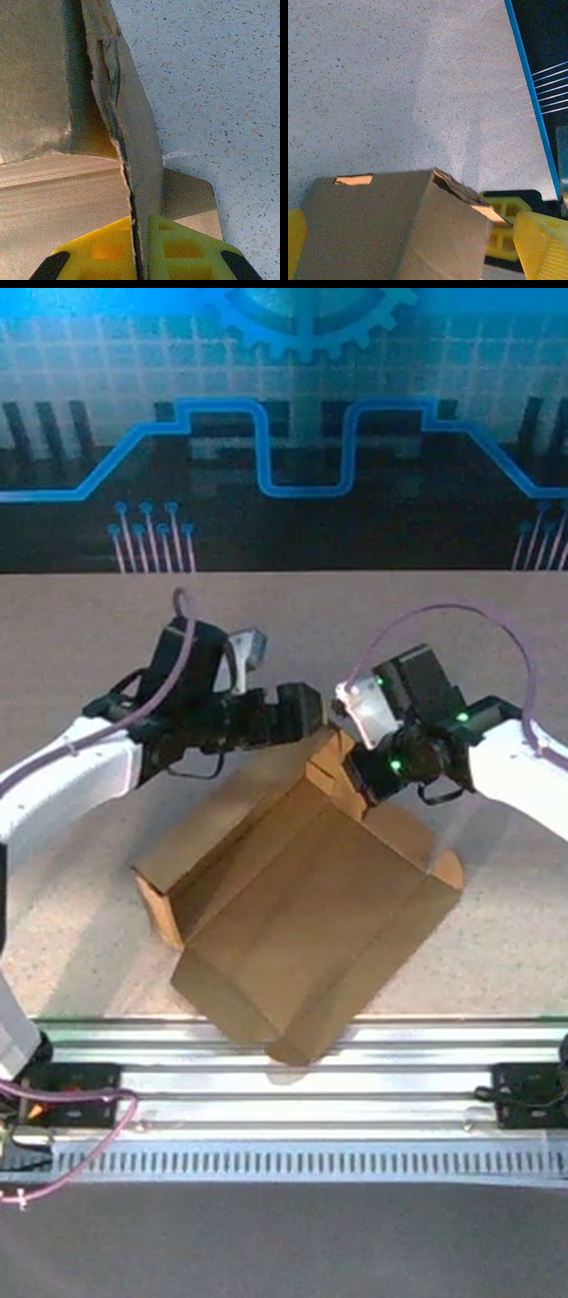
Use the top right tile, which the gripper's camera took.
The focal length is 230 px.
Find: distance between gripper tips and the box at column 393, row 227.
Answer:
It measures 1.0cm.
